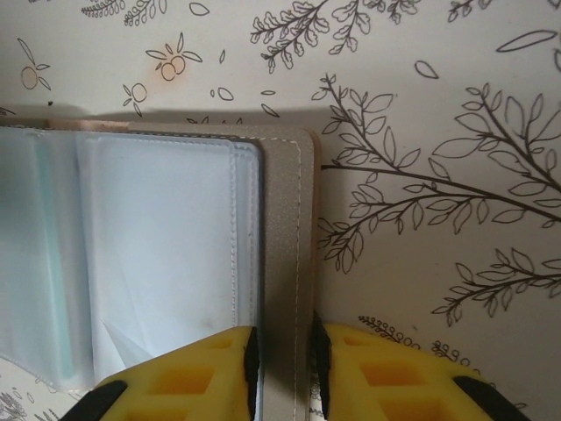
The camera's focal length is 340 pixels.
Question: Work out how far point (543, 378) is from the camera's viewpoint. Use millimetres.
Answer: About 74 millimetres

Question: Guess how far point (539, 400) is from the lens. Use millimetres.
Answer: About 75 millimetres

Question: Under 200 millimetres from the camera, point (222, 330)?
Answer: Yep

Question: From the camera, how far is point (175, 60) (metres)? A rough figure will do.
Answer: About 0.10 metres

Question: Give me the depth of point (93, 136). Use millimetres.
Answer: About 102 millimetres

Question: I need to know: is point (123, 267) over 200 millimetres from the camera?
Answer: Nope

